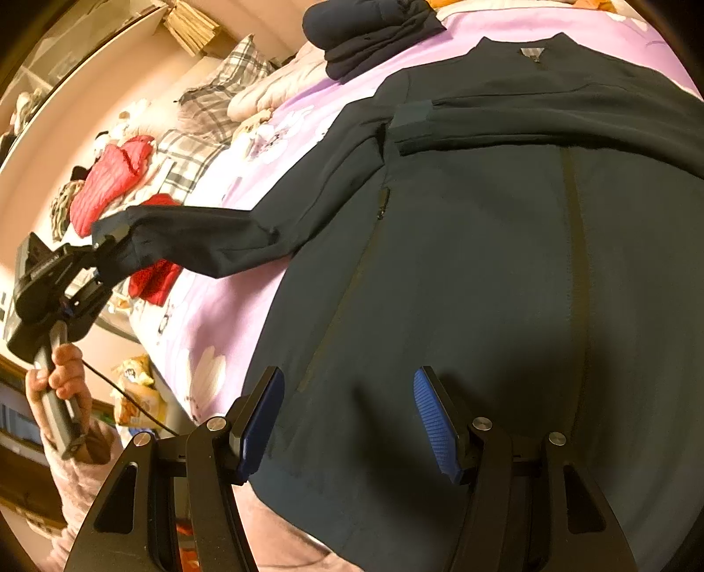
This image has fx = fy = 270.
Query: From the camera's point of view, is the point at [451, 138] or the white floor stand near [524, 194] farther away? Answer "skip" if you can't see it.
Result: skip
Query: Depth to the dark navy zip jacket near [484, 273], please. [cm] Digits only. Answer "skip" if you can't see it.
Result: 13.8
